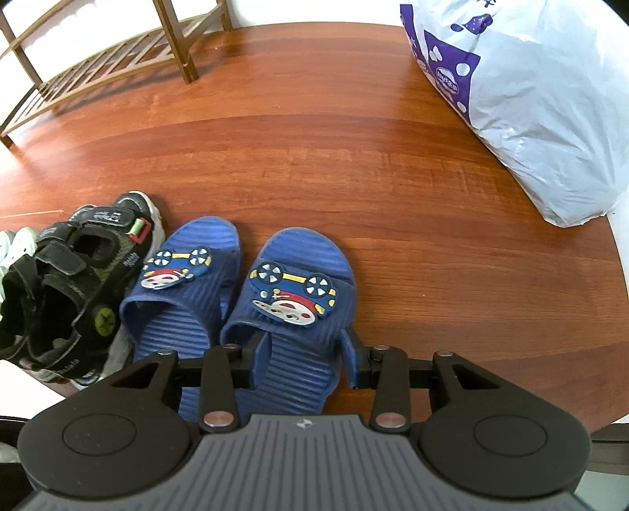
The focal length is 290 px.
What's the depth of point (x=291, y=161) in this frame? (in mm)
288 millimetres
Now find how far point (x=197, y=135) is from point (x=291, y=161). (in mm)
136 millimetres
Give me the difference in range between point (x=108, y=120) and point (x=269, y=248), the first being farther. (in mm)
156 millimetres
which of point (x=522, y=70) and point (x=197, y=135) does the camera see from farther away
Point (x=197, y=135)
